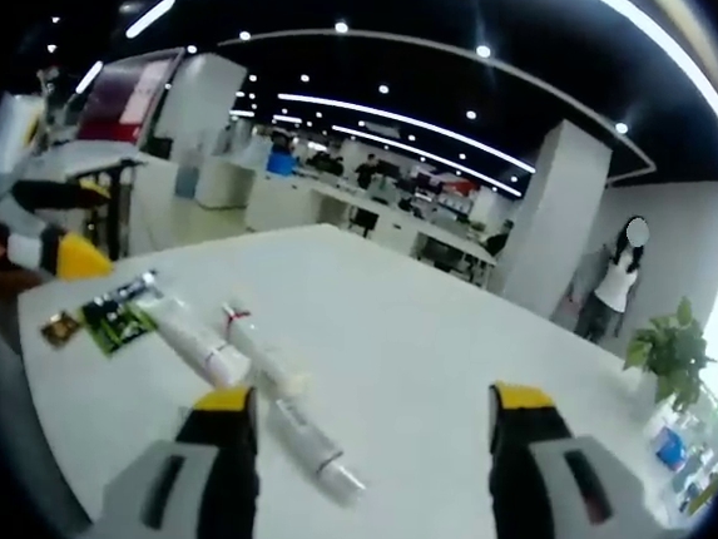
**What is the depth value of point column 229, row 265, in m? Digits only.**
0.51

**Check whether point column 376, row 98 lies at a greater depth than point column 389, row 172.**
no

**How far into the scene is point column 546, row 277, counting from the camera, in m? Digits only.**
2.16

